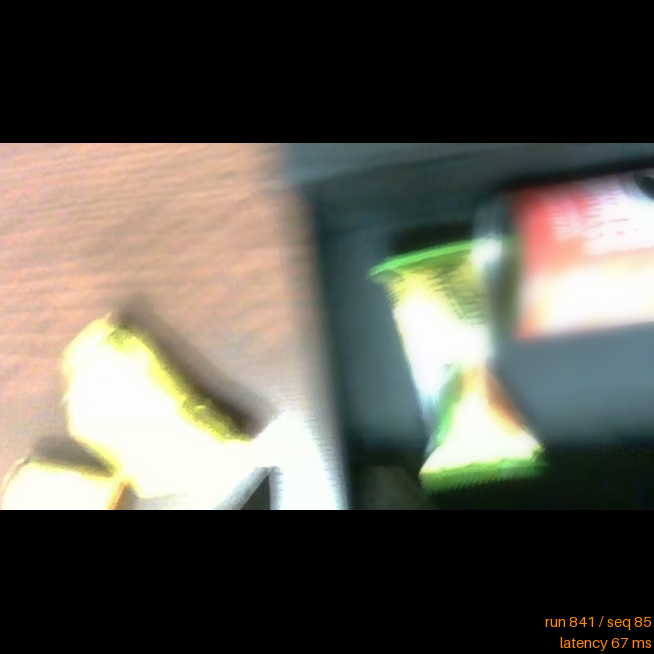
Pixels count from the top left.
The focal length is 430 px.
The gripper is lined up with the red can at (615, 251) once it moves 11.3 cm right and 3.0 cm up.
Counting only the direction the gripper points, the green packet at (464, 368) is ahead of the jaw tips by 11.0 cm.
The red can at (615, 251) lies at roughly 16.3 cm from the camera.
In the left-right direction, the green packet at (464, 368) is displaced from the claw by 7.0 cm right.
